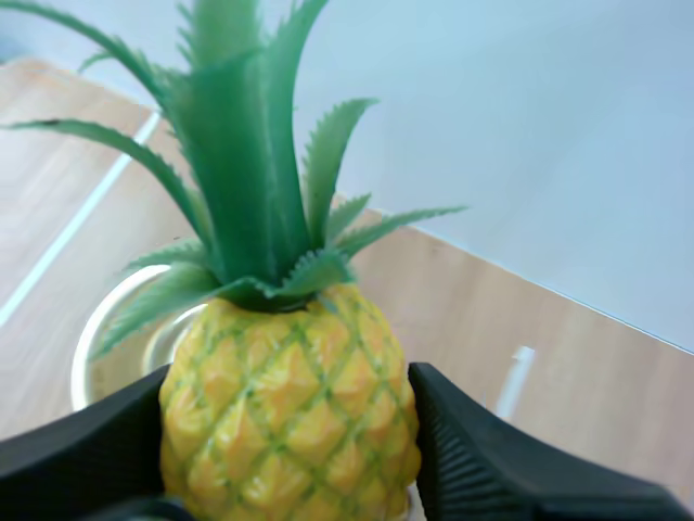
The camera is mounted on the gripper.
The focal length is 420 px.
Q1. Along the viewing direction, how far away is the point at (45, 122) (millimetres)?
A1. 473 mm

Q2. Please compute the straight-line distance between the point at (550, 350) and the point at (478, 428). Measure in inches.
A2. 12.8 in

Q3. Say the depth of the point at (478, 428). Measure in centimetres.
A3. 7.7 cm

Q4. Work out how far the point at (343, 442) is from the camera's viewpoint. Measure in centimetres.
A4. 8.2 cm

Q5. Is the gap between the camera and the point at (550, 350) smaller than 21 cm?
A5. No

